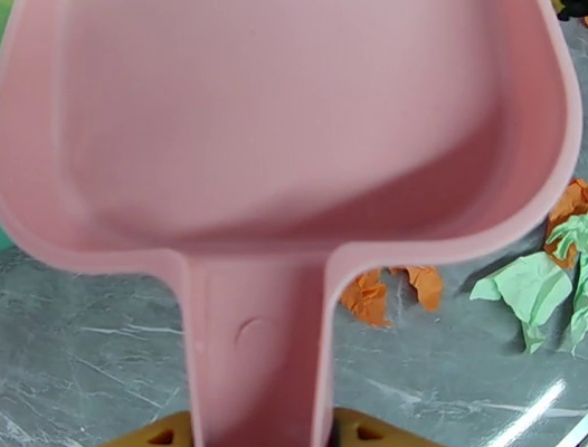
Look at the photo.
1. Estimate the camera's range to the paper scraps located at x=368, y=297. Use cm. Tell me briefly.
I'd say 34.7 cm.
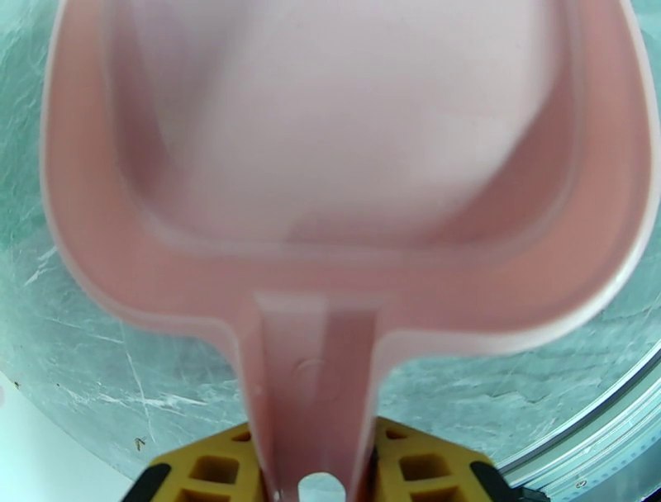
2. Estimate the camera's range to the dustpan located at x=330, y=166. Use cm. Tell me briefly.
I'd say 8.3 cm.
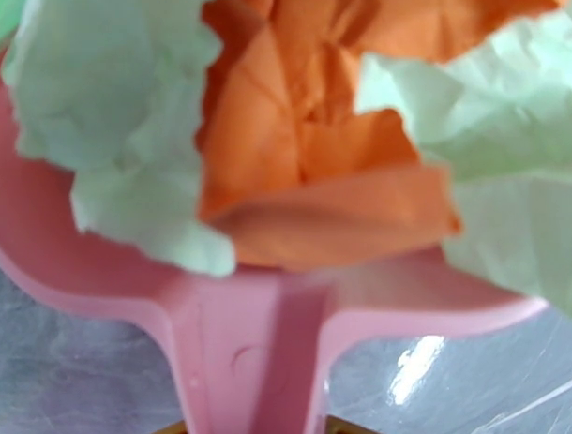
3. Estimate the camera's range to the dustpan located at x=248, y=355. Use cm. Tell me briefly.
I'd say 6.8 cm.
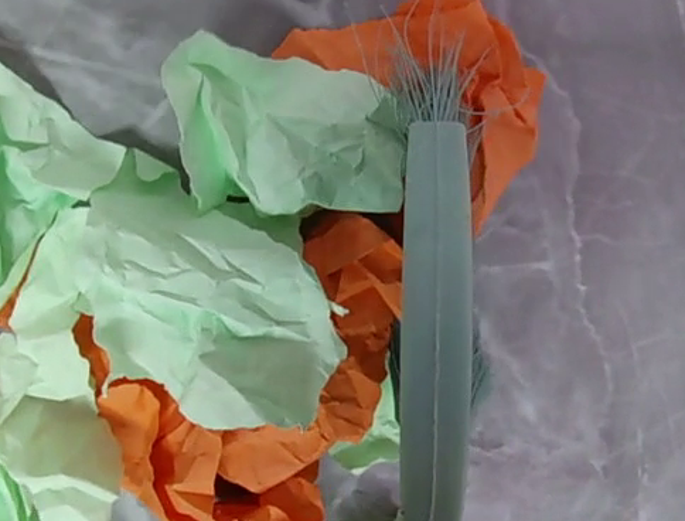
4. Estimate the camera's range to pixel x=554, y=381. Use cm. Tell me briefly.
I'd say 22.0 cm.
